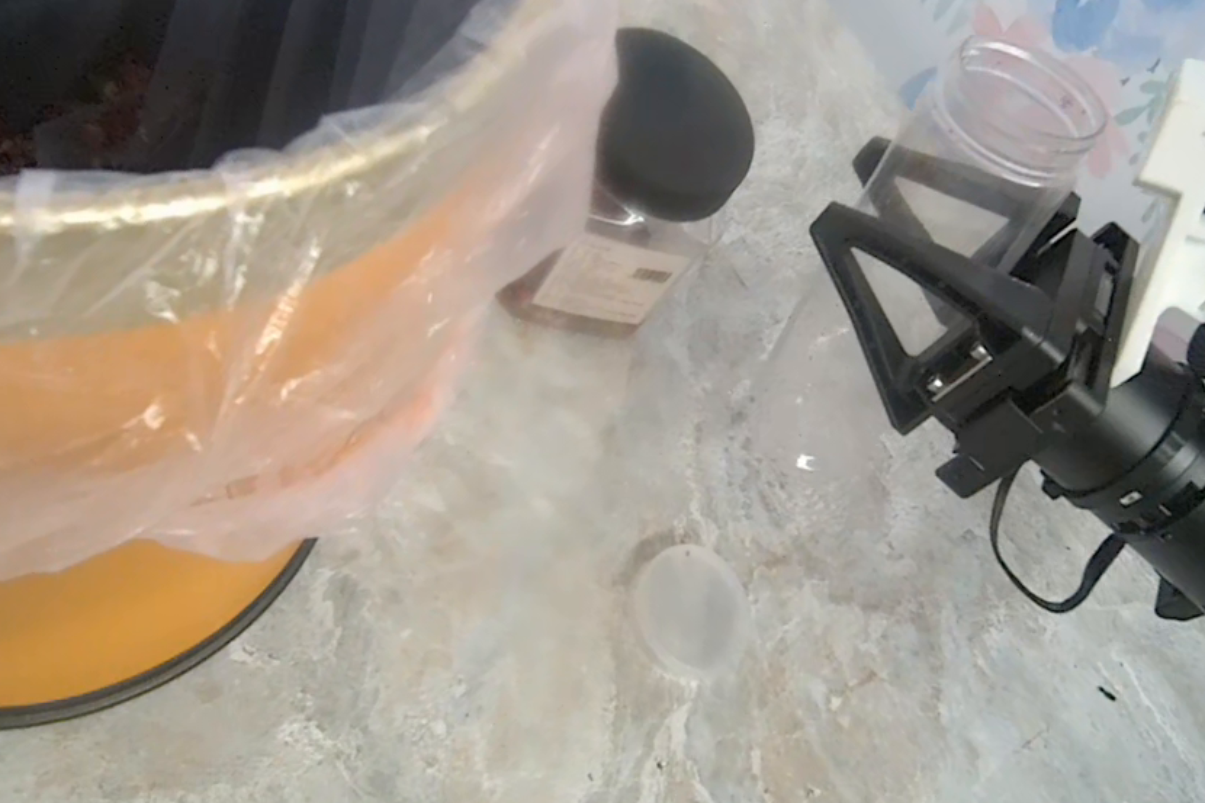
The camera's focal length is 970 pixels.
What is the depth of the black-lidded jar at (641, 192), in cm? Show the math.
True size ~ 13.2 cm
Edge pixels: (579, 331), (703, 55)
Size in the image = sqrt((703 - 579)**2 + (331 - 55)**2) = 303 px
Distance from the camera = focal length * true size / size in the image = 970 * 13.2 / 303 = 42.3 cm
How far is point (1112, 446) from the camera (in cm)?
30.4
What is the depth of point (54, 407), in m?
0.142
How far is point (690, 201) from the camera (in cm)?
40.3
